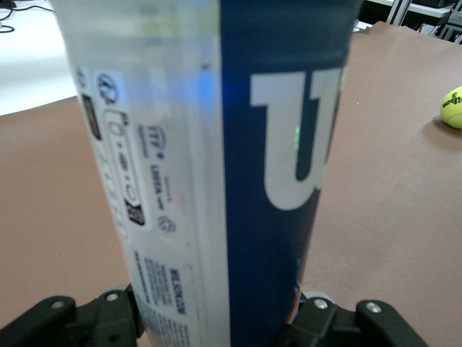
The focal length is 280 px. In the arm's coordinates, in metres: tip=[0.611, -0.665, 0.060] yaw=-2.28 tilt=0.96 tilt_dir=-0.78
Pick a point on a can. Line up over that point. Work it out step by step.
Can: at (216, 144)
Going straight down, the gripper lands at: (211, 325)
Offset right in the image ≈ -0.004 m
Offset up in the image ≈ -0.032 m, ignoring height (the point only appears above the landing spot because of the viewpoint)
Image right, in the arm's axes = (cos(yaw), sin(yaw)) = (cos(-2.28), sin(-2.28)) = (-0.651, -0.759)
Image up, in the arm's axes = (-sin(yaw), cos(yaw)) = (0.759, -0.651)
Move = offset right · image right + offset up · image up = -0.004 · (-0.651, -0.759) + (-0.032) · (0.759, -0.651) = (-0.022, 0.024) m
Goal = tip + move = (0.611, -0.665) + (-0.022, 0.024) = (0.589, -0.641) m
Distance to move = √((-0.022)² + 0.024²) = 0.033 m
Lined up already (within 0.02 m)? 0.033 ≥ 0.02, so no
